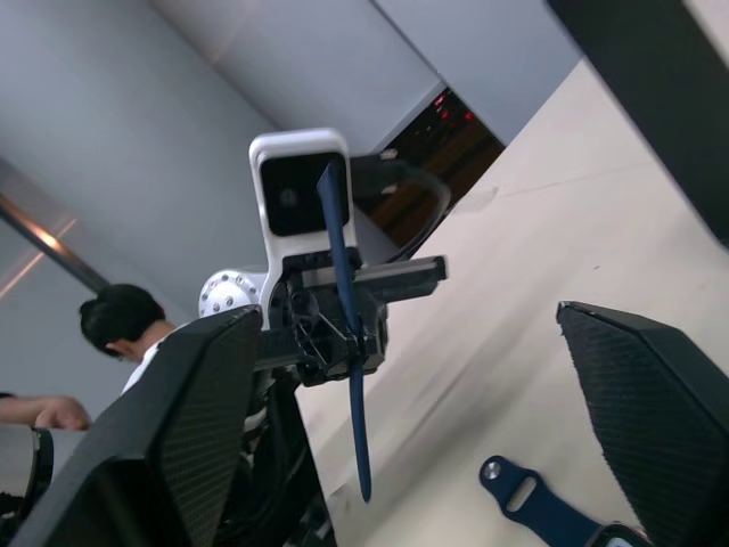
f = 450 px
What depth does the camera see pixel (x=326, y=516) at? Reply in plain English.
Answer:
The z-distance from the camera to pixel (x=326, y=516) is 0.346 meters.
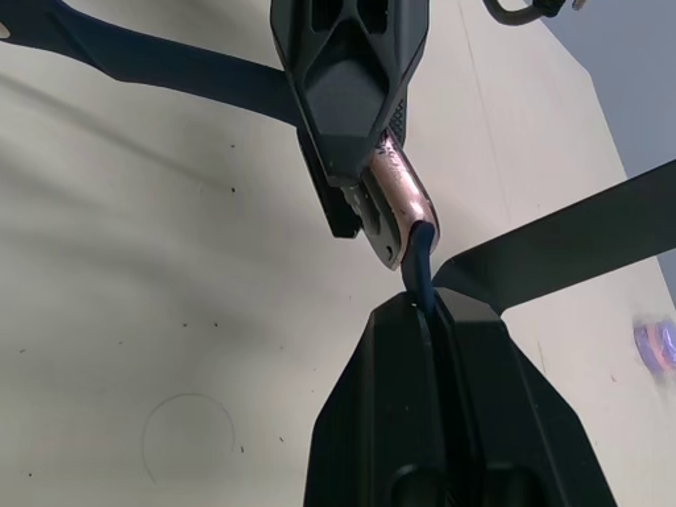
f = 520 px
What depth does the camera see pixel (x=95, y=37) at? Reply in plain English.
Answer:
The z-distance from the camera to pixel (x=95, y=37) is 0.108 meters.
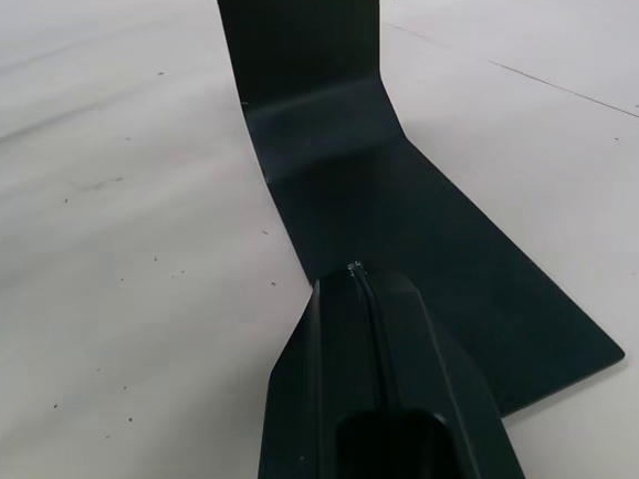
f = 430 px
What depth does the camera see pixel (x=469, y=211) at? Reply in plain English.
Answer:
The z-distance from the camera to pixel (x=469, y=211) is 0.125 meters.
